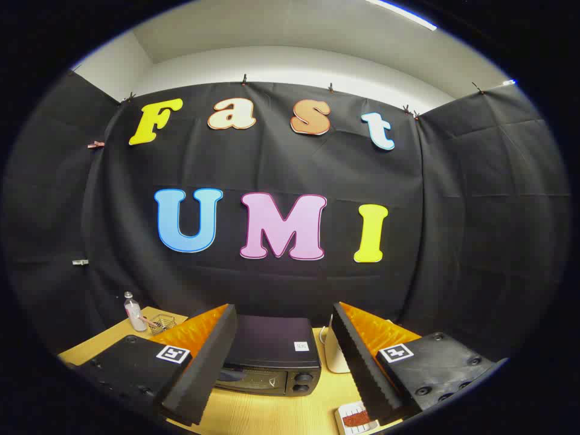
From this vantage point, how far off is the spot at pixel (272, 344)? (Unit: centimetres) 33.9 cm or so.
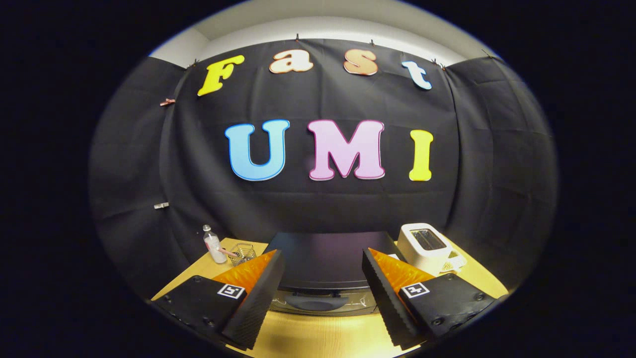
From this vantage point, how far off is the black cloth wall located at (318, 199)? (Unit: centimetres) 76.6 cm or so.
